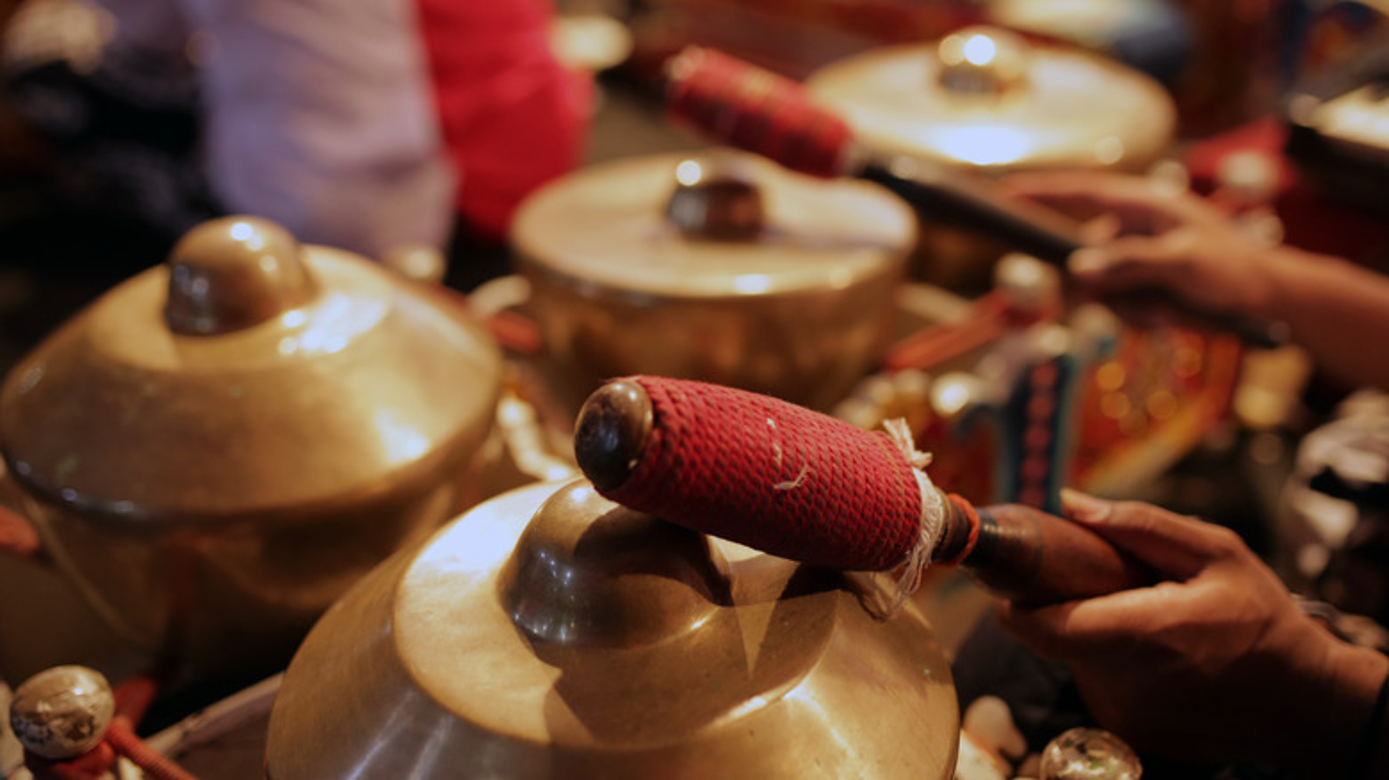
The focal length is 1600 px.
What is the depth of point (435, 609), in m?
0.508
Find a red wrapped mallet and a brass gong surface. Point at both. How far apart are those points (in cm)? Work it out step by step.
Red wrapped mallet: at (917, 180), depth ≈ 81.5 cm
Brass gong surface: at (695, 264), depth ≈ 76.6 cm
Gap across the image ≈ 12.3 cm
Depth gap = 81.5 − 76.6 = 4.9 cm
Total distance = √(gap across the image² + depth gap²) = √(12.3² + 4.9²) = 13.2 cm
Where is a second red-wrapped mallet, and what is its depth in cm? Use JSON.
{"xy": [821, 494], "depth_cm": 48.1}
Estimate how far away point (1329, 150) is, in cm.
109.7
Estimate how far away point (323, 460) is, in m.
0.612
